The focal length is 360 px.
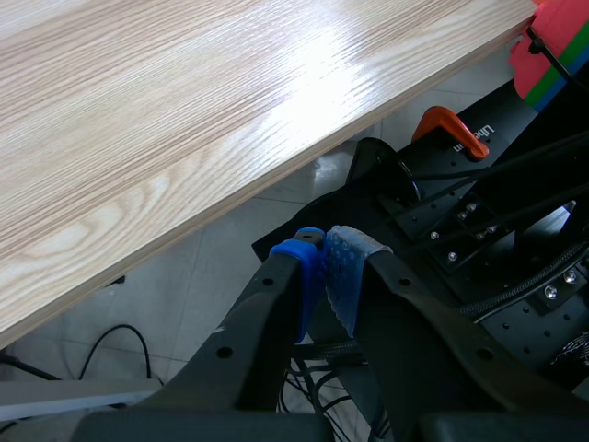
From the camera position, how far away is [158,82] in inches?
9.43

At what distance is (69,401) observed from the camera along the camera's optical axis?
1.792ft

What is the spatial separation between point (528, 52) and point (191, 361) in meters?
0.320

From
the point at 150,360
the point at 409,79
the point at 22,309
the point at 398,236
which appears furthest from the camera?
the point at 150,360

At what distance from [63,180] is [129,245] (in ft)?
0.206

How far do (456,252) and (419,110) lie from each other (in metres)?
0.866

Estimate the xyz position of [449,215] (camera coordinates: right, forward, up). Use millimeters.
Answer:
(182, 431, 15)

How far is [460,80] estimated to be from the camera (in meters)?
1.197

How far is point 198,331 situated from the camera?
36.52 inches

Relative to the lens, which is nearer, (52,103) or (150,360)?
(52,103)

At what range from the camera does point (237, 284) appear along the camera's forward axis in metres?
0.966

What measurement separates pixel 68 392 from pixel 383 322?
0.641m

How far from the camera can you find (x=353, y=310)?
0.105 metres

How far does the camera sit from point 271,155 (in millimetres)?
217

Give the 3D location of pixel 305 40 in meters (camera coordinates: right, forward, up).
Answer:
(0.005, 0.248, 0.130)

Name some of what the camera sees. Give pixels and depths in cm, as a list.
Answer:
- orange clamp (451, 129): 47.6 cm
- table (167, 110): 23.1 cm

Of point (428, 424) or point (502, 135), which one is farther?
point (502, 135)

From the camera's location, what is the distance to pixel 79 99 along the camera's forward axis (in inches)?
9.31
